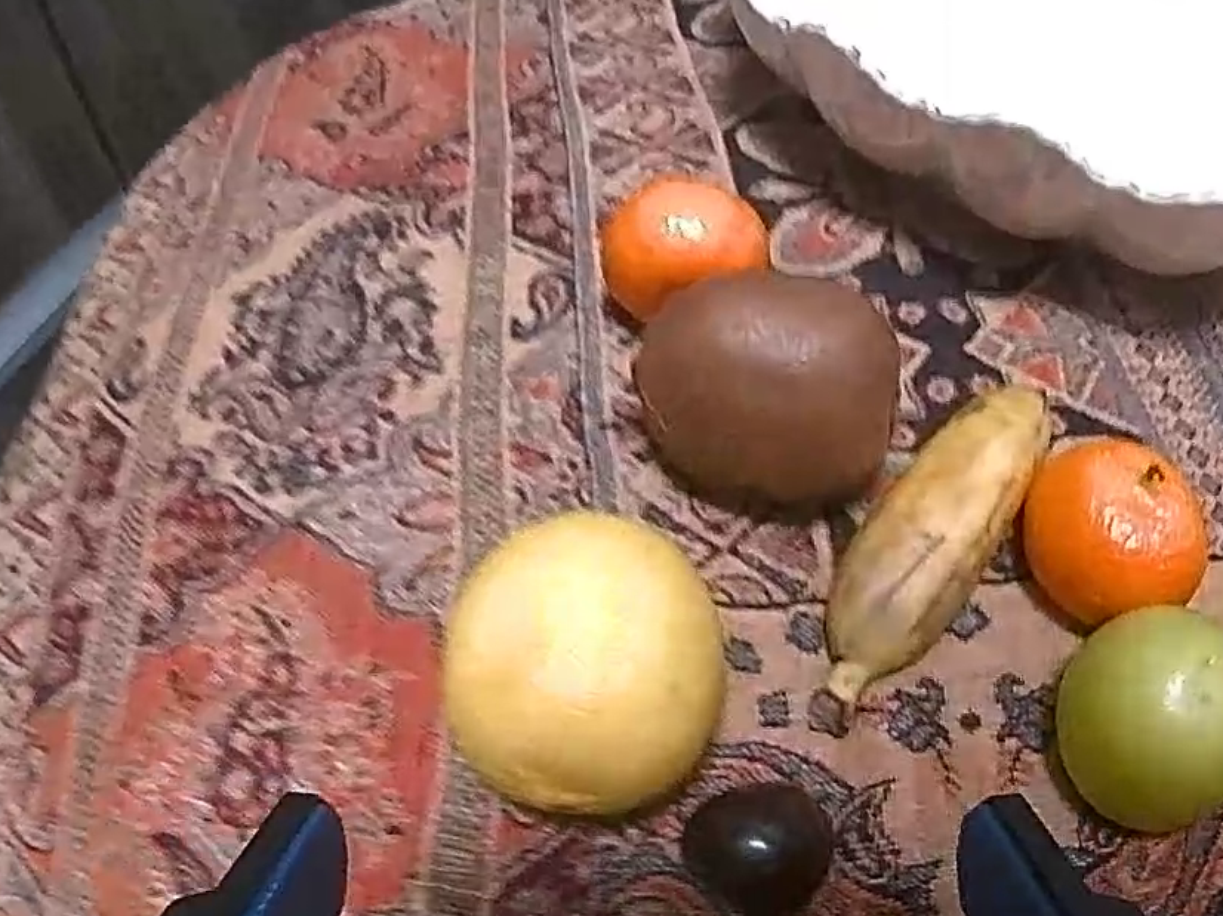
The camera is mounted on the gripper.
Operator: Hit the white scalloped bowl at (1093, 73) from its right side, as seen in the image: would it move toward the picture's middle?
Robot: yes
Operator: With y measured upward from the image's bottom edge, which of the yellow round fruit at (584, 668) or the small dark round fruit at (755, 848) comes first when sorting by y descending?
Robot: the yellow round fruit
Operator: If a slot were just wide enough for the small dark round fruit at (755, 848) to pass through, could the yellow round fruit at (584, 668) pass through it too?
Robot: no
